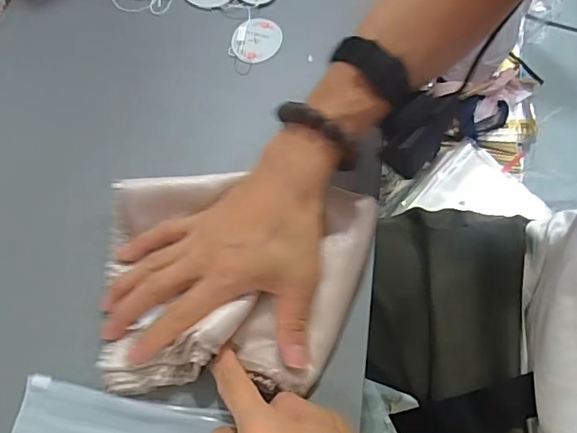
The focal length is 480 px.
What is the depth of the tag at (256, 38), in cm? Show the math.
Edges: (230, 40), (282, 40)
Physical size ≈ 5.1 cm
Size in the image = 282 - 230 = 52 px
Depth = focal length × physical size / size in the image = 480 × 5.1 / 52 = 47.1 cm
